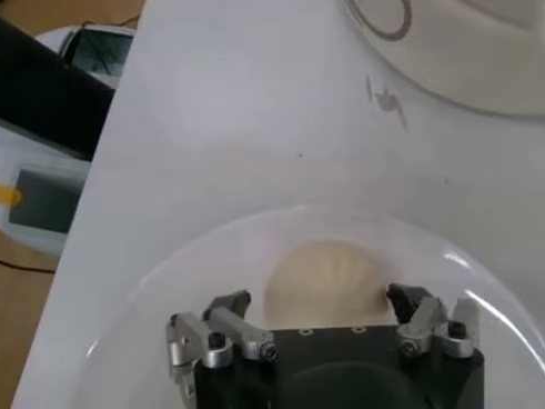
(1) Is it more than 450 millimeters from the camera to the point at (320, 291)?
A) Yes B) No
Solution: B)
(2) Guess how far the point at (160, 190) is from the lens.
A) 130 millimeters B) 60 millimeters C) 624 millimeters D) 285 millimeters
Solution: D)
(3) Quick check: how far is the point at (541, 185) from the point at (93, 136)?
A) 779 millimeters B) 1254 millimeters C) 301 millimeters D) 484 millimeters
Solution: A)
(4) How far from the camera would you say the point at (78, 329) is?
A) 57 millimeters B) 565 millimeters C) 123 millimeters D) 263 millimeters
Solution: D)
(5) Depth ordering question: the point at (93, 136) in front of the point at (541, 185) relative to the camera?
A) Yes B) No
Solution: B)
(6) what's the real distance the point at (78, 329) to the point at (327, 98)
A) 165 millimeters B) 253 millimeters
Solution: B)
